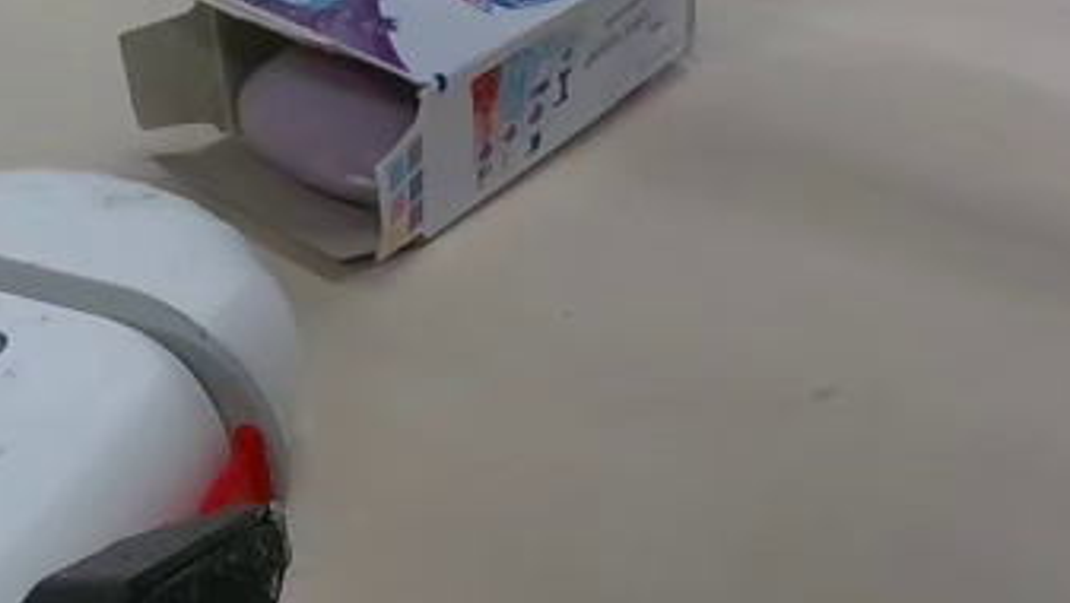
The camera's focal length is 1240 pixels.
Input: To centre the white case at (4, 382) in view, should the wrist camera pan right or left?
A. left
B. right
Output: A. left
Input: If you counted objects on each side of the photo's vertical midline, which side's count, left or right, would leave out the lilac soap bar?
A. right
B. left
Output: A. right
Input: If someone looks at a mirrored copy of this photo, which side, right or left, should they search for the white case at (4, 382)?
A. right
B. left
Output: A. right
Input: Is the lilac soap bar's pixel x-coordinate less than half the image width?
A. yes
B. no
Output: A. yes
